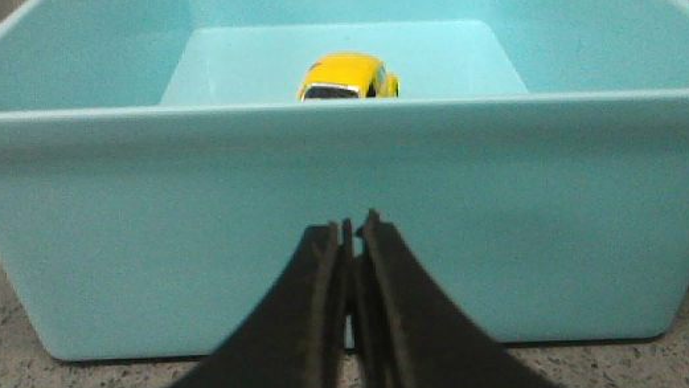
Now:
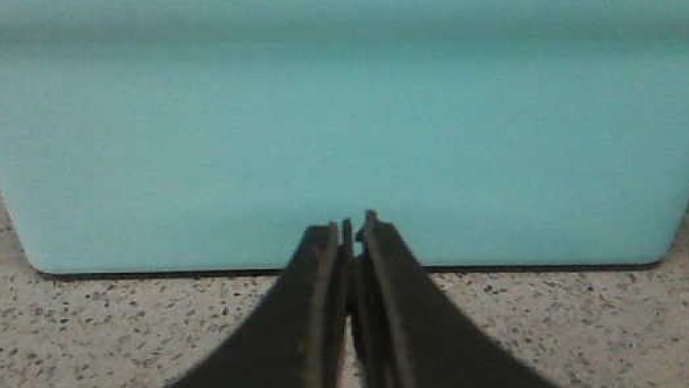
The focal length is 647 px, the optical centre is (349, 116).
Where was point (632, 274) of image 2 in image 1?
[636, 348]
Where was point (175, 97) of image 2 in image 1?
[181, 206]
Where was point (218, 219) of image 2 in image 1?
[227, 309]
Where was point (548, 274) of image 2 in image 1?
[552, 350]
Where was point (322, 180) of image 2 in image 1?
hidden
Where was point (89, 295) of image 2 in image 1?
[104, 383]
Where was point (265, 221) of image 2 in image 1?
hidden
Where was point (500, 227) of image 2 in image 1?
[505, 309]
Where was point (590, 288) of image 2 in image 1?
[594, 364]
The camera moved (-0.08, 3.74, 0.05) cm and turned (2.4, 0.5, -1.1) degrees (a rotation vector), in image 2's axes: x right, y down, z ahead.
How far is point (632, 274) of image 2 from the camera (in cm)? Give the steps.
Same point in image 1: (636, 348)
Lens distortion: small
Corrected for the turn = (636, 348) rotated by (-2.4, -0.5, 1.1) degrees = (629, 384)
Disparity in y = 384 - 274 = 110 px
Pixels from centre = 384 - 116 = 268 px
Depth = (focal length · move down - pixels from centre · move ahead) / disparity = (647 · 3.74 - 268 · 0.05) / 110 = (2419.78 - 13.4) / 110 = 2406.38 / 110 = 21.9 cm
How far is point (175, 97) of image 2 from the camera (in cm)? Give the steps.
Same point in image 1: (181, 206)
Lens distortion: small
Corrected for the turn = (181, 206) rotated by (-2.4, -0.5, 1.1) degrees = (172, 231)
Disparity in y = 231 - 97 = 134 px
Pixels from centre = 231 - 116 = 115 px
Depth = (focal length · move down - pixels from centre · move ahead) / disparity = (647 · 3.74 - 115 · 0.05) / 134 = (2419.78 - 5.75) / 134 = 2414.03 / 134 = 18.0 cm
